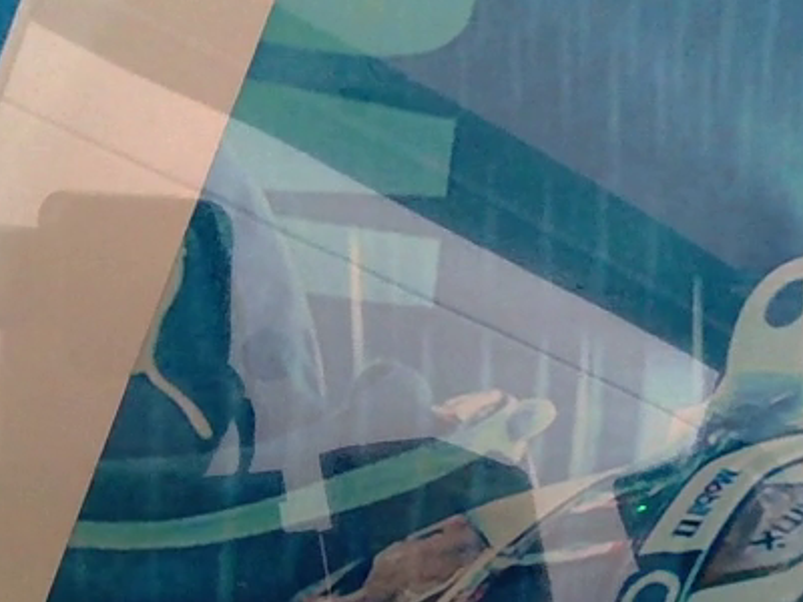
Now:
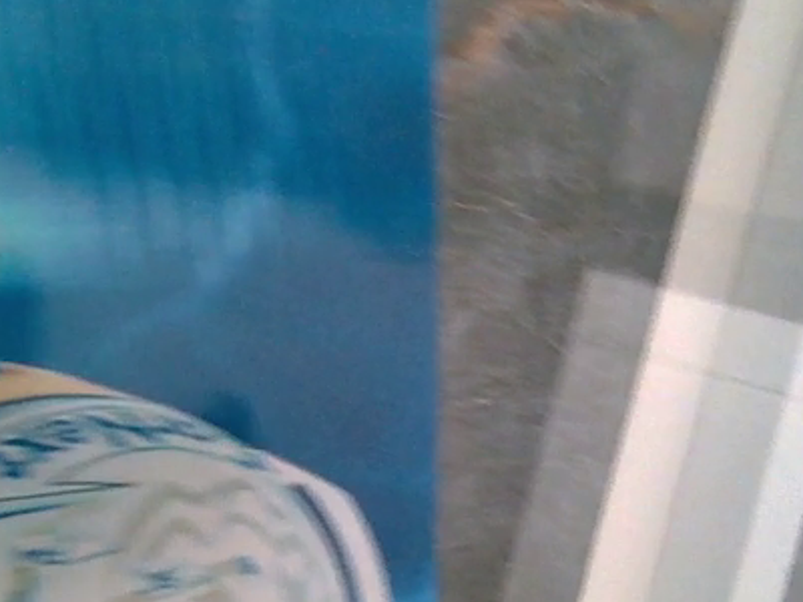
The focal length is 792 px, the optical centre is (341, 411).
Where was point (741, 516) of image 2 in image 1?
out of view
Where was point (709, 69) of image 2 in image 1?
out of view
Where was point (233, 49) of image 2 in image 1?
out of view
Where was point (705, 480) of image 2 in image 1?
out of view
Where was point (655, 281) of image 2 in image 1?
out of view
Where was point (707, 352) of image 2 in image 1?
out of view
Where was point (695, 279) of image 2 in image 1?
out of view
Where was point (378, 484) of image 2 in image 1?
out of view
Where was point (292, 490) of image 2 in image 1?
out of view
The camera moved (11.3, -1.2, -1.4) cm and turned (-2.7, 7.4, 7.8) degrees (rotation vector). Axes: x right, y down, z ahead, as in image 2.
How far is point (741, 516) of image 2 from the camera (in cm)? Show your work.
In image 1: out of view, so can't triangulate
Depth ≈ 22.9 cm
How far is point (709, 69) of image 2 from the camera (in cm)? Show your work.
In image 1: out of view, so can't triangulate
Depth ≈ 20.2 cm
